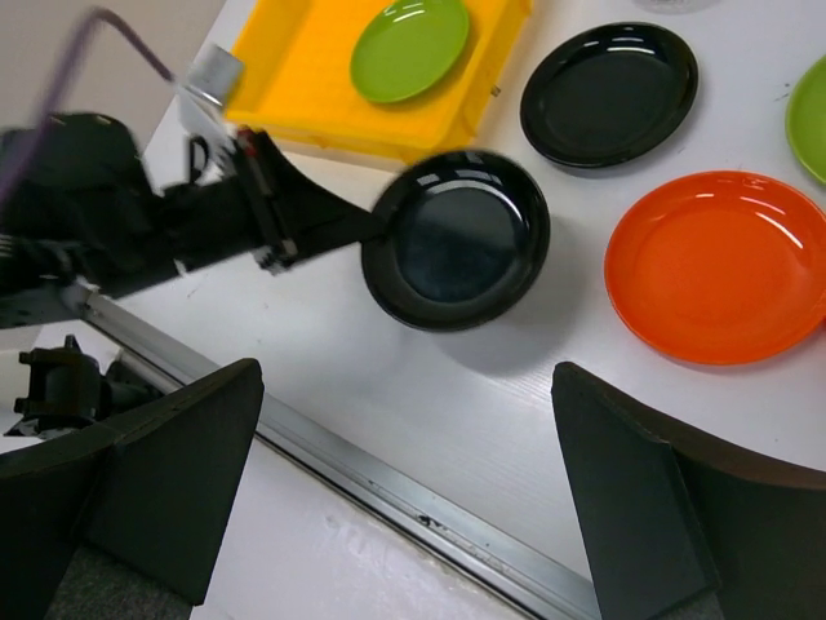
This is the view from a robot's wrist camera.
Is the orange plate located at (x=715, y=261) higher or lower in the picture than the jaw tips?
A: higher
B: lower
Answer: A: higher
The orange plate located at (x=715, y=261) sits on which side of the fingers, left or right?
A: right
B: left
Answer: A: right
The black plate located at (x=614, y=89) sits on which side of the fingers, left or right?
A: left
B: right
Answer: B: right
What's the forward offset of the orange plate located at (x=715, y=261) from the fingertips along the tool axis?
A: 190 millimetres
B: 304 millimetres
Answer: A: 190 millimetres
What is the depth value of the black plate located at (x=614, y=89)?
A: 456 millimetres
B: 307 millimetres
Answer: A: 456 millimetres
